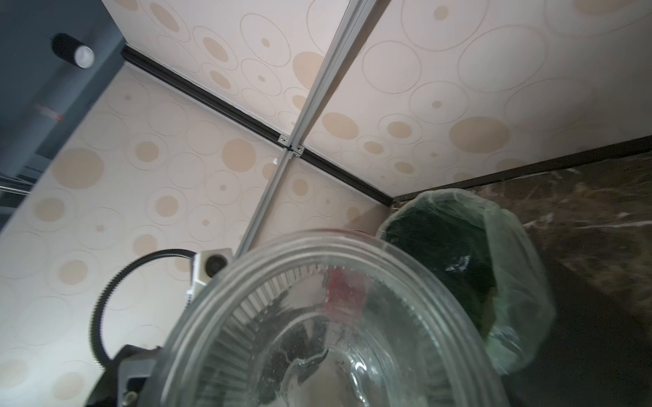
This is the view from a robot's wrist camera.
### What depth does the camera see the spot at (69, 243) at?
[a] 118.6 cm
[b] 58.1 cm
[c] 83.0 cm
[b]

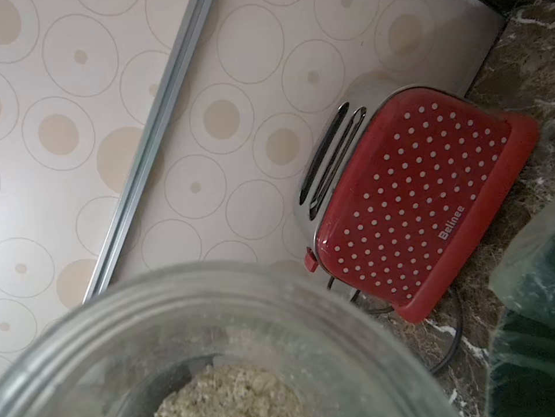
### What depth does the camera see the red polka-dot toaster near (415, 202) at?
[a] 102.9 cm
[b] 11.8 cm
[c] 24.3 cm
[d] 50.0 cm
[d]

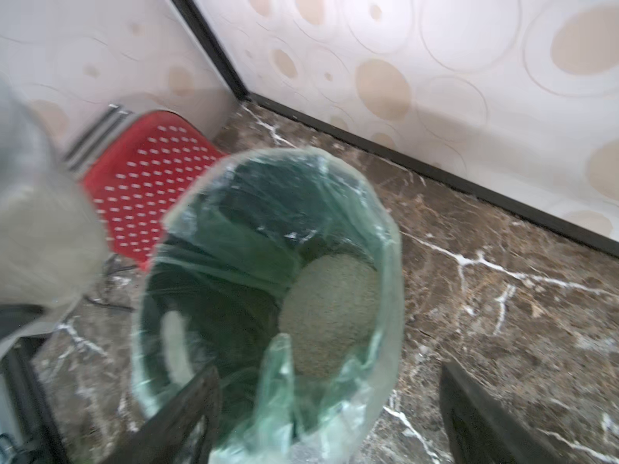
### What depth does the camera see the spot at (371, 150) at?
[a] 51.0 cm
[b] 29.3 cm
[a]

